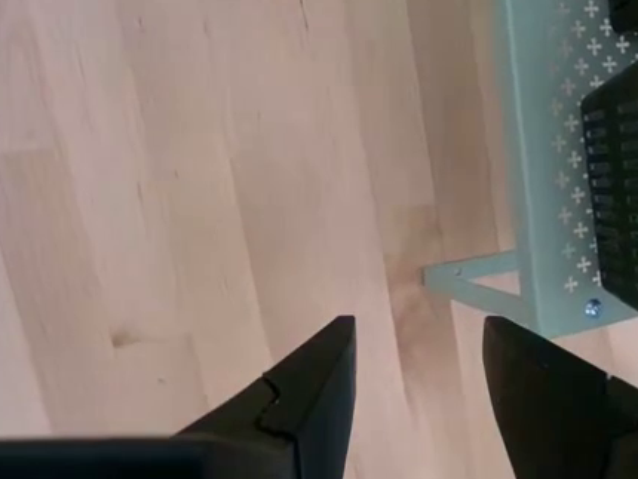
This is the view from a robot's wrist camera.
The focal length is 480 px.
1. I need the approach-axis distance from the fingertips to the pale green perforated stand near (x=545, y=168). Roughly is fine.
115 millimetres.
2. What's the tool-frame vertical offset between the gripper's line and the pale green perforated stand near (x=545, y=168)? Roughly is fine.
18 millimetres up.
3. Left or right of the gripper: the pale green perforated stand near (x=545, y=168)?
Right.
